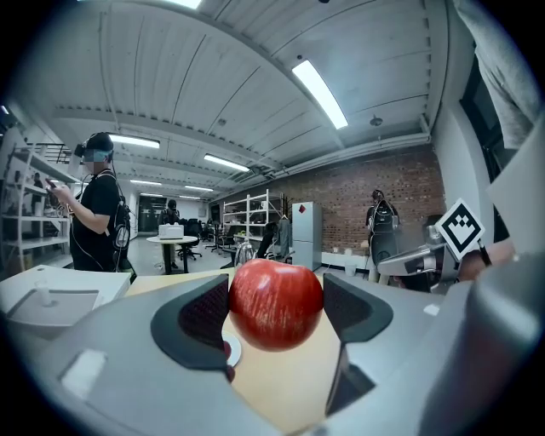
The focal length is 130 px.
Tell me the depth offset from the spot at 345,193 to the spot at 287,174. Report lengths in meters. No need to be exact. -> 1.0 metres, approximately.
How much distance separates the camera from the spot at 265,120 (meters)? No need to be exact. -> Its depth is about 2.0 metres.
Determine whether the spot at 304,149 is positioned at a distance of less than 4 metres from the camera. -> yes
